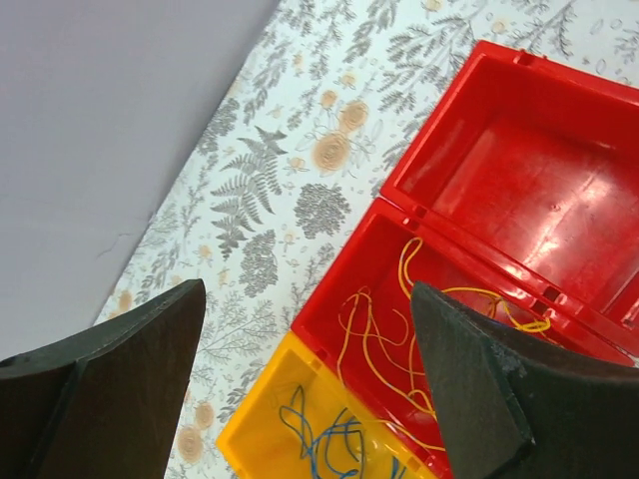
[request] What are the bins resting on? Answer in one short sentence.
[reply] The bins are resting on a white surface with a leaf and flower pattern.
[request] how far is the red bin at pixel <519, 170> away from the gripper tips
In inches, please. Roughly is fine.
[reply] 9
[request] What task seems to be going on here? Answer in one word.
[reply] Sorting
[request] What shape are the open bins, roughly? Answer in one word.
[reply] Rectangular
